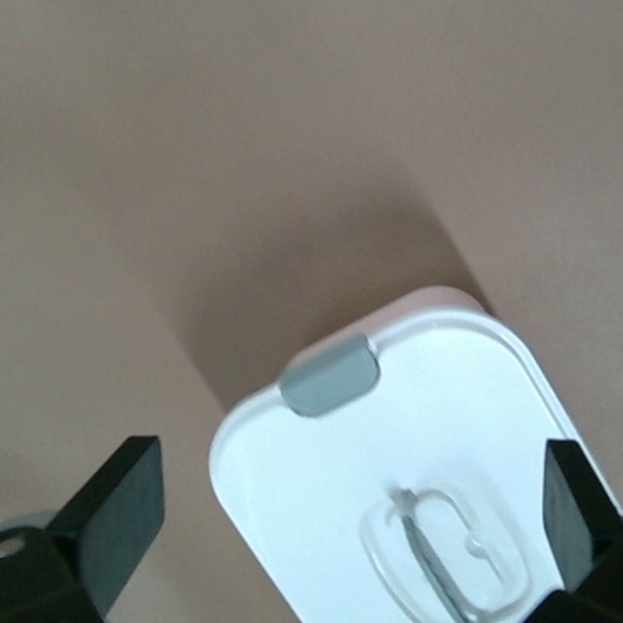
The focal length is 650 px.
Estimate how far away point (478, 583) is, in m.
0.450
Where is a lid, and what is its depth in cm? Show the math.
Pixel: (379, 479)
Edges: (273, 580), (553, 393)
Apparent span = sqrt((553 - 273)^2 + (580 - 393)^2) = 337 px
True span ≈ 23.8 cm
Depth = focal length * true span / apparent span = 650 * 23.8 / 337 = 45.9 cm
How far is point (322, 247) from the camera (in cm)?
55.9
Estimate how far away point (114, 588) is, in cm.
12.8
